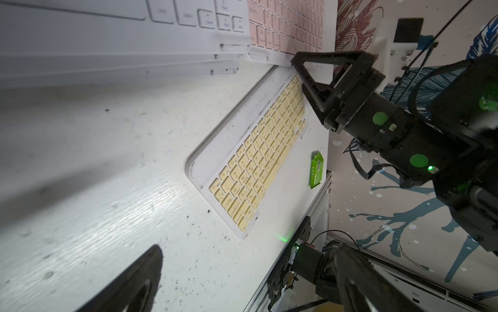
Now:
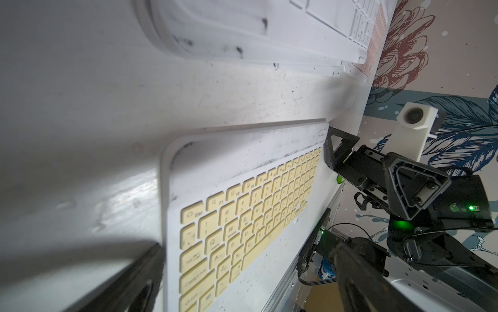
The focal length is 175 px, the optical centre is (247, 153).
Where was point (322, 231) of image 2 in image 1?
[297, 246]
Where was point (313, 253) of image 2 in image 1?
[291, 275]
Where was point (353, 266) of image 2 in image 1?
on the gripper
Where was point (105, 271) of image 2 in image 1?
out of view
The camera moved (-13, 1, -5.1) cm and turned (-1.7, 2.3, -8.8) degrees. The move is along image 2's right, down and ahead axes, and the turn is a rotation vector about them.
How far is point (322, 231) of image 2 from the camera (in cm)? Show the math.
Match in image 1: (297, 246)
Lens distortion: small, but non-square pixels can throw off triangulation
Depth by eye ≈ 46.4 cm
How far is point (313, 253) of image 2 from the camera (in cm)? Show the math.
Match in image 1: (291, 275)
Lens distortion: small, but non-square pixels can throw off triangulation
Depth by eye ≈ 44.8 cm
